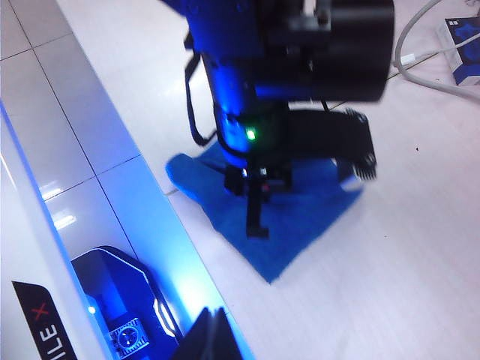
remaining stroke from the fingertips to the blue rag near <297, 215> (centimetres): 23
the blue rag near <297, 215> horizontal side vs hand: right
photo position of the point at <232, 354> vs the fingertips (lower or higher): lower
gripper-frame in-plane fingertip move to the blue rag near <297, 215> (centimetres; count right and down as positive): (6, 14)
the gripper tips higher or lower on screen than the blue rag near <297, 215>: lower
